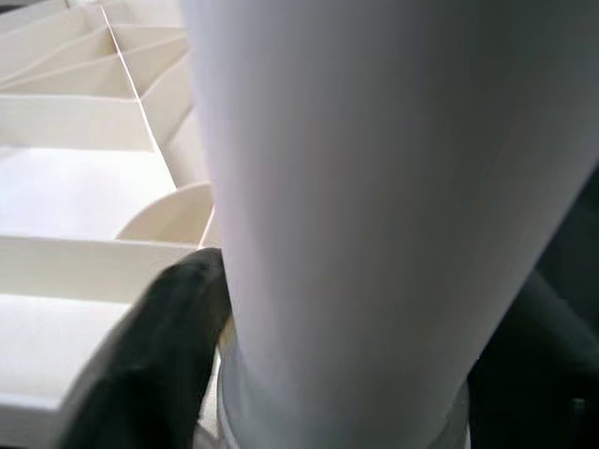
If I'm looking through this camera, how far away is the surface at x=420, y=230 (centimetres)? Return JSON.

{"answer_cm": 4.9}

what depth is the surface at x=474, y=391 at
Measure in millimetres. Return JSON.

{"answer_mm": 62}

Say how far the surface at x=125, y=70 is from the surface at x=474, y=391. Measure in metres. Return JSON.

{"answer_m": 0.302}

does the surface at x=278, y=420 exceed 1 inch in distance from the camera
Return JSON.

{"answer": true}

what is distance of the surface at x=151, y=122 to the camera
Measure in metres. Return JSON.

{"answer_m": 0.236}

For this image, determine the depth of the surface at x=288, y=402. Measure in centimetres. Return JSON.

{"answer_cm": 6.0}

